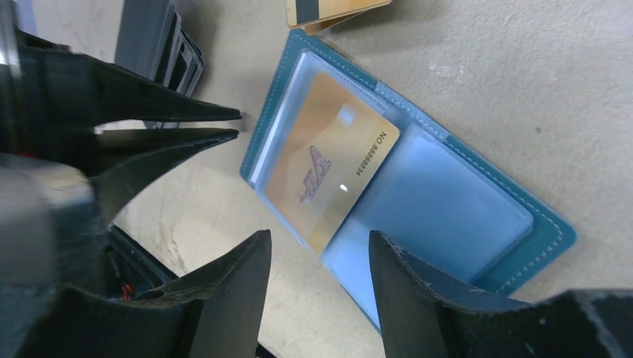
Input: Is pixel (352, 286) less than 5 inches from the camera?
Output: No
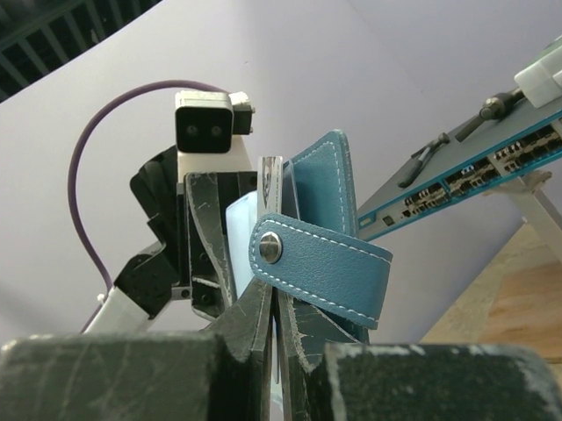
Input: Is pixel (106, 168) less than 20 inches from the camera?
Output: No
